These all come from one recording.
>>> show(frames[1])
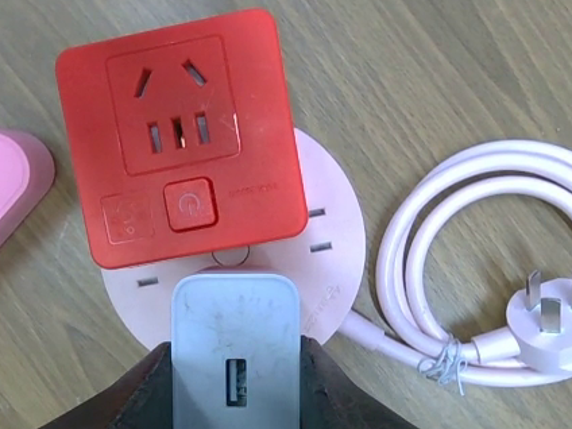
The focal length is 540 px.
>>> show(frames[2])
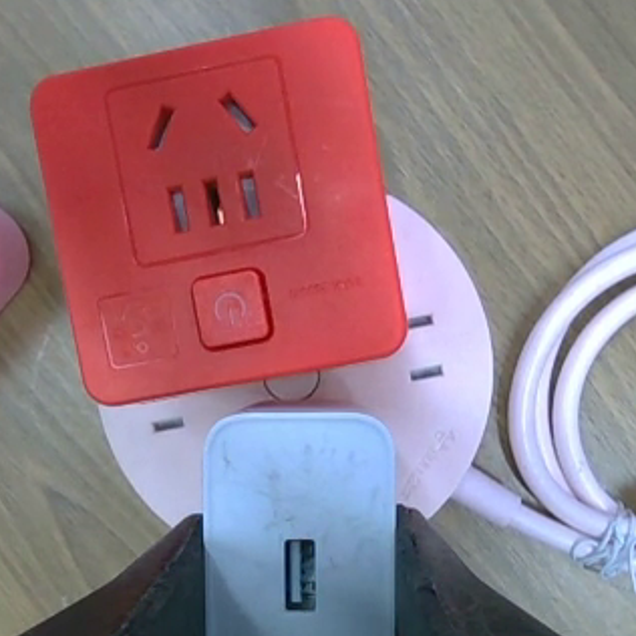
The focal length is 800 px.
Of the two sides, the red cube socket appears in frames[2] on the left.
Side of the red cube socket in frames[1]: left.
